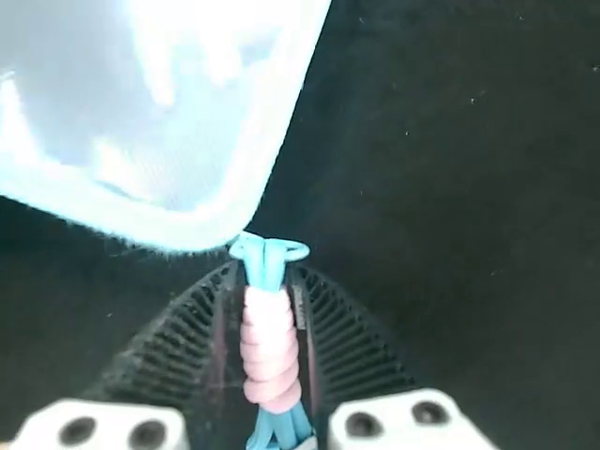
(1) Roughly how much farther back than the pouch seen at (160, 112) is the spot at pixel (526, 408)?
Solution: ~5.3 centimeters
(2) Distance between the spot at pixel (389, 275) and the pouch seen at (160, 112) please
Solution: ~12.3 centimeters
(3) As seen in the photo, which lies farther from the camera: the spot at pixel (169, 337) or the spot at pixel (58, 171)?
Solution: the spot at pixel (58, 171)
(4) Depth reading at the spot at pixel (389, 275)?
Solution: ~19.9 centimeters
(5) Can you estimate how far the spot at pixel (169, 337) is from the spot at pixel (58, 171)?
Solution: ~10.0 centimeters
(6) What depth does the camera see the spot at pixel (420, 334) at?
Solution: ~20.5 centimeters
